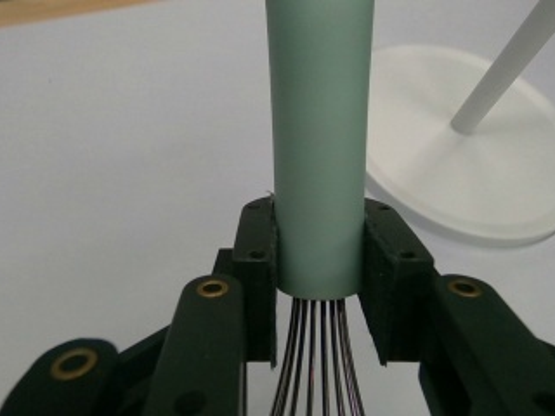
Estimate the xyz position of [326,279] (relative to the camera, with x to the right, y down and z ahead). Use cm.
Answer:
(1.2, 1.7, 9.1)

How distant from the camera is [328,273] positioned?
9.0 centimetres

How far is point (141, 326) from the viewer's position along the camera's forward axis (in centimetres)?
20.2

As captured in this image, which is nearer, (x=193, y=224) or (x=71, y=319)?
(x=71, y=319)

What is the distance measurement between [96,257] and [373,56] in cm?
28.2

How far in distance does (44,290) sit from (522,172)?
34.3 centimetres

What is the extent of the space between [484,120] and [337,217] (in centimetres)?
29.7

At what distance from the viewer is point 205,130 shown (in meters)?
0.28

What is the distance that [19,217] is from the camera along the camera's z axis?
0.742ft

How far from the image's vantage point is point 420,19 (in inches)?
15.78

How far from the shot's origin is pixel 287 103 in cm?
8.0

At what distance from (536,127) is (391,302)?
332mm

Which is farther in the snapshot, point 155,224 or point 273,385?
point 155,224

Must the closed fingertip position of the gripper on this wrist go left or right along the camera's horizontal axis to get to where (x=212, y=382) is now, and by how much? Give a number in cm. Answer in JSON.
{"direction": "left", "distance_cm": 1.8}

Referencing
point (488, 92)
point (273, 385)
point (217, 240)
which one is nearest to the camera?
point (273, 385)

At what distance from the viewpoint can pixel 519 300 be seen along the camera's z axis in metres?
0.24

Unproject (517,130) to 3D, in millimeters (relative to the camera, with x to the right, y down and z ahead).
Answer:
(205, -66, 320)

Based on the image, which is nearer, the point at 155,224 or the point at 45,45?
the point at 155,224

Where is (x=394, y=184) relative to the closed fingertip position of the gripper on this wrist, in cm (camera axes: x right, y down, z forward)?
(7.3, -2.4, 15.2)

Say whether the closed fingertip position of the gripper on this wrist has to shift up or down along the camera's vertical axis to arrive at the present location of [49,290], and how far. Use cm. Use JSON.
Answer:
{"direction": "down", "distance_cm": 3.8}

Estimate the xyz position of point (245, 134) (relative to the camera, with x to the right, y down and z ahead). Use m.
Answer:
(-0.024, -0.056, 0.284)

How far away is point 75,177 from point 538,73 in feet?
1.43

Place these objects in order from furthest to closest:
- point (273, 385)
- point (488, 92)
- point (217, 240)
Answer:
1. point (488, 92)
2. point (217, 240)
3. point (273, 385)

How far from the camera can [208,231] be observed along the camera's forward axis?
9.35 inches

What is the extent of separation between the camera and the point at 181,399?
46 mm

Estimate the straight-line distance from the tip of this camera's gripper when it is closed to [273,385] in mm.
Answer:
119

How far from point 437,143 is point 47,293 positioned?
0.954ft
